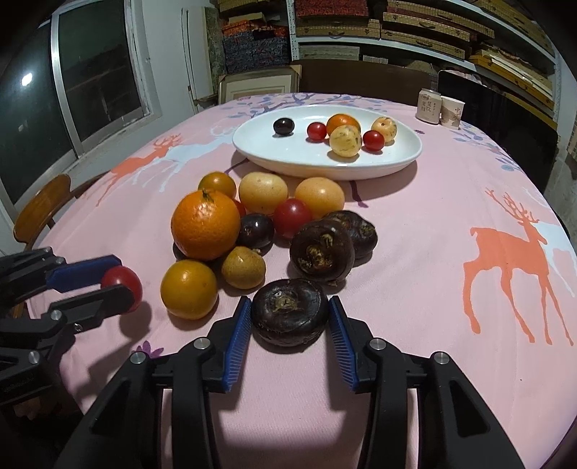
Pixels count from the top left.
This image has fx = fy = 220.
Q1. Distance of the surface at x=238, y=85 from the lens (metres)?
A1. 1.272 m

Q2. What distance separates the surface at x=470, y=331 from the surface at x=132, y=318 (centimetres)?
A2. 23.8 cm

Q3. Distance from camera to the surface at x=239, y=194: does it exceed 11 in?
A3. no

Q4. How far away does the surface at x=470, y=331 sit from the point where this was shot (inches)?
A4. 4.1 in

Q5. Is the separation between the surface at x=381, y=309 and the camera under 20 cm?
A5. yes

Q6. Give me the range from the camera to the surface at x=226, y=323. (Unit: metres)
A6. 0.094 m

